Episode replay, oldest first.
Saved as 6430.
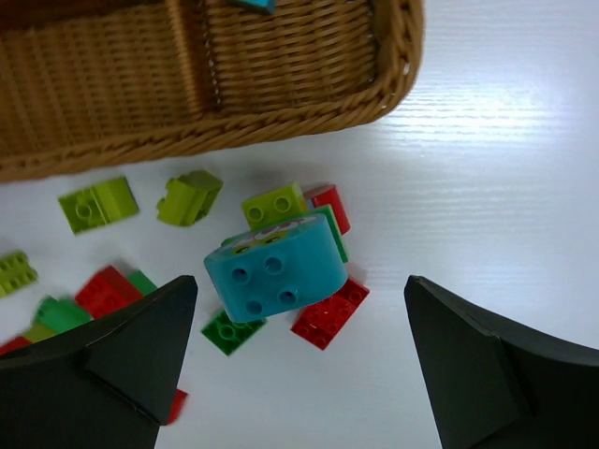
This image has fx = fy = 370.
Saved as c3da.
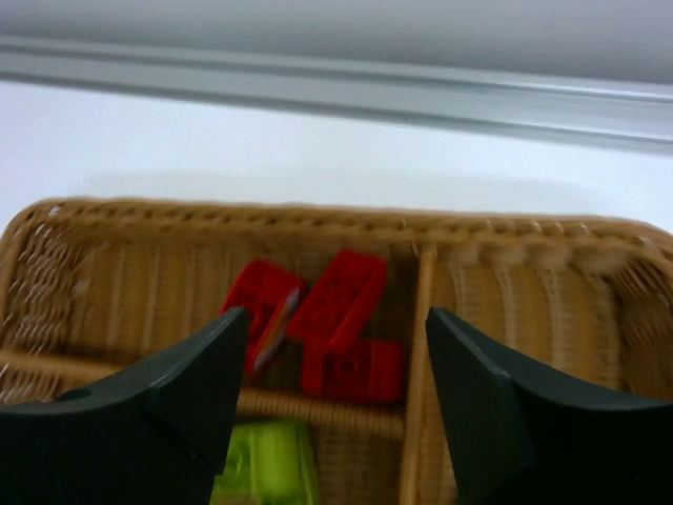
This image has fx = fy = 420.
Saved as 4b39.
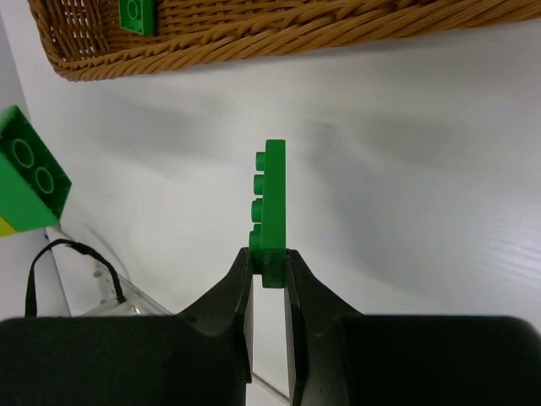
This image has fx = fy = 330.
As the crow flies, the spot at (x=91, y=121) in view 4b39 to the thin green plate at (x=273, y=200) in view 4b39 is 37 centimeters.
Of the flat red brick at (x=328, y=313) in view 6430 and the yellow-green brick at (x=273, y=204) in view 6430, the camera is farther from the flat red brick.
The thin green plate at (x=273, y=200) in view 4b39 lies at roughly 14 centimeters from the camera.
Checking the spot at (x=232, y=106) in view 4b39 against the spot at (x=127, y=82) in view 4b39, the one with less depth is the spot at (x=232, y=106) in view 4b39.
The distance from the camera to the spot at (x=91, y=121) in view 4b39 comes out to 41 centimeters.
